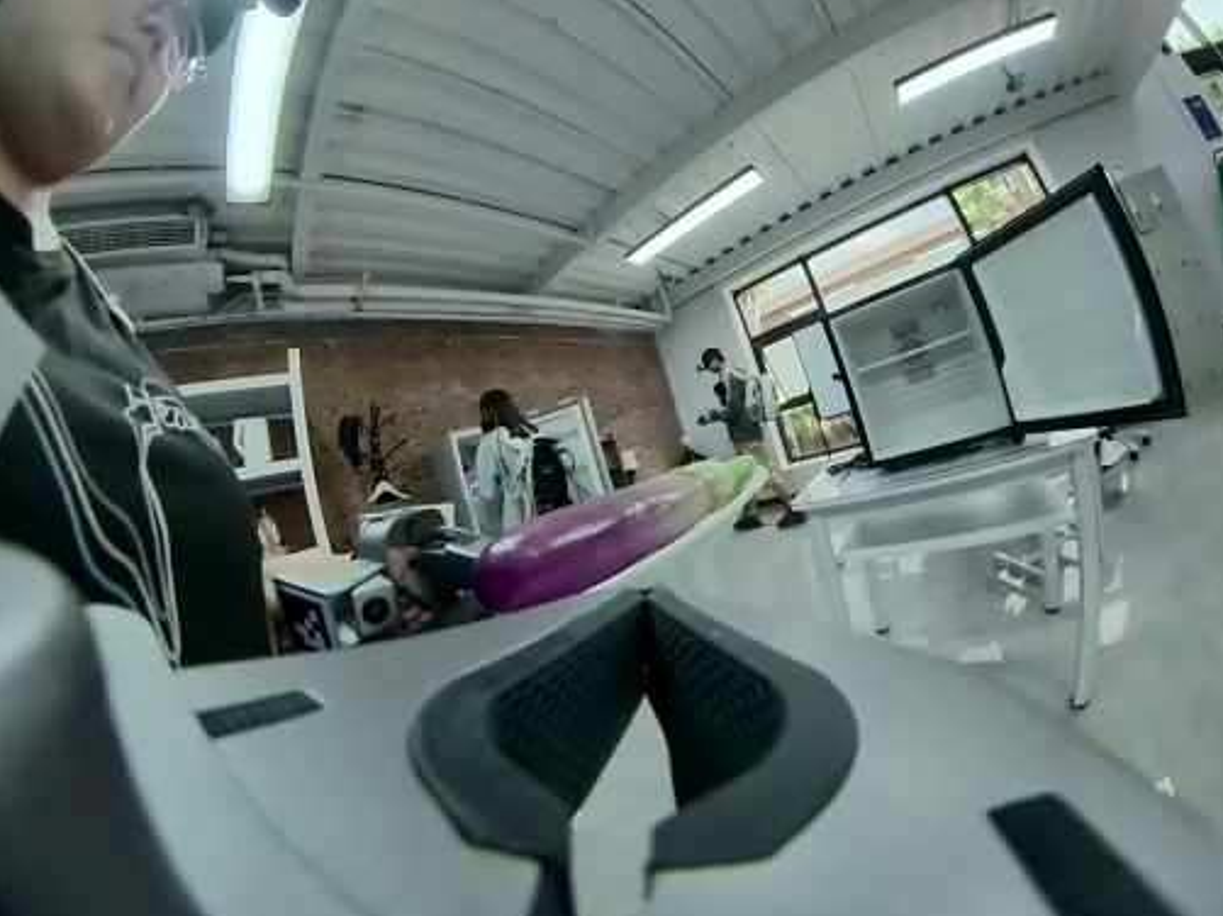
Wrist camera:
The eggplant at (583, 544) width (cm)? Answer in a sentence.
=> The eggplant at (583, 544) is approximately 3.7 cm in width.
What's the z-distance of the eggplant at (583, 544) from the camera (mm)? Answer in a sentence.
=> The eggplant at (583, 544) appears at a camera distance of 174 mm.
